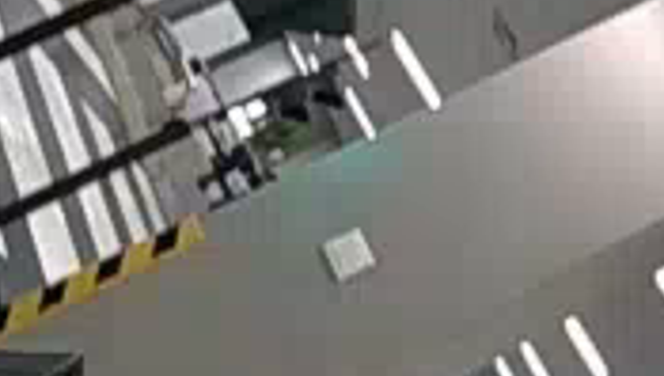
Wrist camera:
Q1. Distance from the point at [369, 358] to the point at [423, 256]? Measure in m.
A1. 0.34 m.

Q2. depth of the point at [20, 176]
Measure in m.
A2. 3.87 m.

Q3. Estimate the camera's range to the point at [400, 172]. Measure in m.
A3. 2.57 m.

